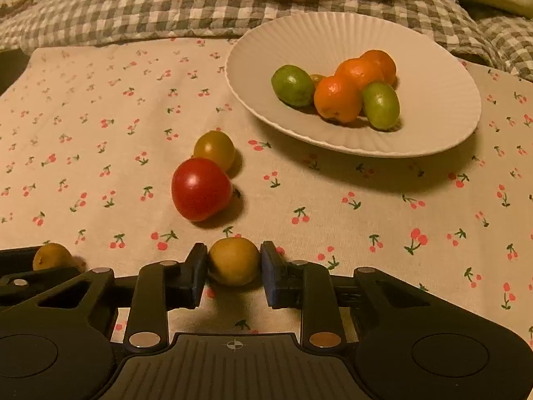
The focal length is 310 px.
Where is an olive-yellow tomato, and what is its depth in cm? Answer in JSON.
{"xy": [215, 149], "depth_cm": 20.2}
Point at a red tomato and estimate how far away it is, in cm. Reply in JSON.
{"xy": [200, 189], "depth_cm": 17.5}
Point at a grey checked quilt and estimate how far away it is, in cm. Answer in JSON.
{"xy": [137, 2], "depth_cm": 36.4}
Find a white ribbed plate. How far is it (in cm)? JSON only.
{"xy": [442, 89], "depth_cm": 21.2}
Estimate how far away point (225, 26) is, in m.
0.331
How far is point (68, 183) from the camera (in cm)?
22.8
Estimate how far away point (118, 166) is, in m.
0.229
